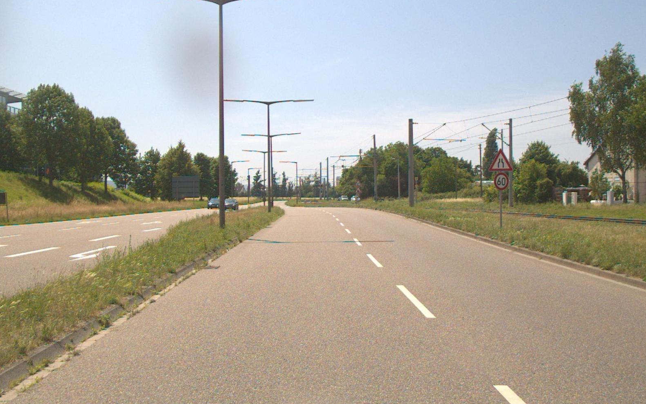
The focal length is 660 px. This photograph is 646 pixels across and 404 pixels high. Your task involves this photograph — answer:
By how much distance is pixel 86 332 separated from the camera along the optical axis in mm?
7204

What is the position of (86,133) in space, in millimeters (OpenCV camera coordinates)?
(-25609, -7079, 71403)

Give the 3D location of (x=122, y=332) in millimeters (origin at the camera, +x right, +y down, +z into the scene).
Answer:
(-2226, 1382, 7331)

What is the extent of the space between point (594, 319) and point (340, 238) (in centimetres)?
1446

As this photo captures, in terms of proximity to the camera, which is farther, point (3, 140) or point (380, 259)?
point (3, 140)

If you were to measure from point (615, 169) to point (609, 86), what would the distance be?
16.1 m

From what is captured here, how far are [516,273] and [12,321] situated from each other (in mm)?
9137

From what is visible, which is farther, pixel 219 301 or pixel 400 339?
pixel 219 301

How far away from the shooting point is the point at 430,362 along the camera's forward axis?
6.06m

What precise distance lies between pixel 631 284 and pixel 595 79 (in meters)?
48.0

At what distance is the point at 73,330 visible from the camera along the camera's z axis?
23.0 feet

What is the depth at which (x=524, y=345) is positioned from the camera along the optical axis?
6.73m

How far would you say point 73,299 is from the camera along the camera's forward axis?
27.4ft

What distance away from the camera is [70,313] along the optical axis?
7.45 metres

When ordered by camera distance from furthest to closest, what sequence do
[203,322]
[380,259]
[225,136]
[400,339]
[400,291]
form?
[225,136] > [380,259] > [400,291] > [203,322] > [400,339]

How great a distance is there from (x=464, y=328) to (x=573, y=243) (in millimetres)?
7940

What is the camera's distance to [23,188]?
6209cm

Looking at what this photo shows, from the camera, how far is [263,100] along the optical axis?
53.9 m

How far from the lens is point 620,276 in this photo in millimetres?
11979

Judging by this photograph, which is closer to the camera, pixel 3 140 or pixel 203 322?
pixel 203 322

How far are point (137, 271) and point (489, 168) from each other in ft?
49.0

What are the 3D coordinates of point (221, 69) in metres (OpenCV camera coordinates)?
(-3.95, -4.88, 25.52)

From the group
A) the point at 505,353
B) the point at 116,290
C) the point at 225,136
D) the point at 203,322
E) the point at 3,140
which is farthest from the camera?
the point at 3,140
